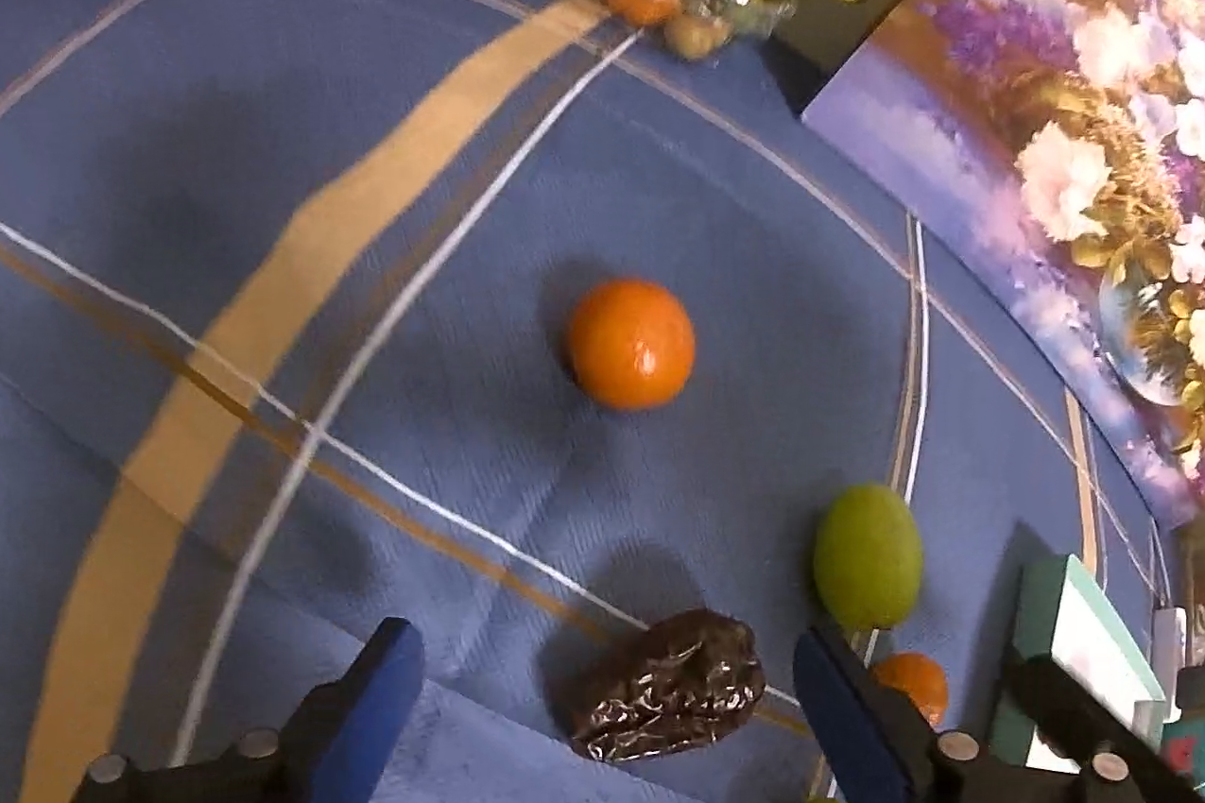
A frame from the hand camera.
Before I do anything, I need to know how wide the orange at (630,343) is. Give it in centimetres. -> 4 cm.
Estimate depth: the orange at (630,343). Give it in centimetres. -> 15 cm.
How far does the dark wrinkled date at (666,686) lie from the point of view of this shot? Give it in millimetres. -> 136 mm.
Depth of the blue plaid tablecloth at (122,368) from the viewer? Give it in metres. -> 0.12 m.
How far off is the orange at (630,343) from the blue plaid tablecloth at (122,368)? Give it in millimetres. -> 144 mm.
